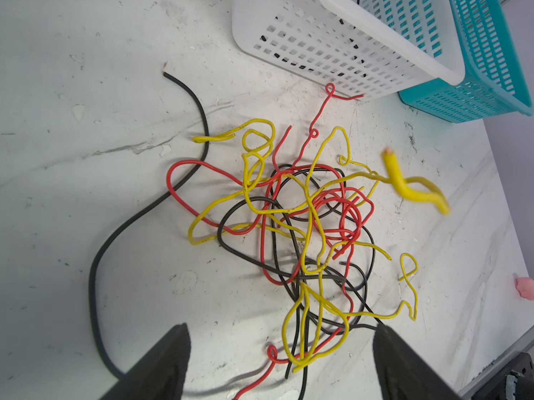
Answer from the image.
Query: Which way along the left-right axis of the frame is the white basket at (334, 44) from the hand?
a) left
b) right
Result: b
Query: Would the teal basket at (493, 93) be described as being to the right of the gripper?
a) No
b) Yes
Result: b
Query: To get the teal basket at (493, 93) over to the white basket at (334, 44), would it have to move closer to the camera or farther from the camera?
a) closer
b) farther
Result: a
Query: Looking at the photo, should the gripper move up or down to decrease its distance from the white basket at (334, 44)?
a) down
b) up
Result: b
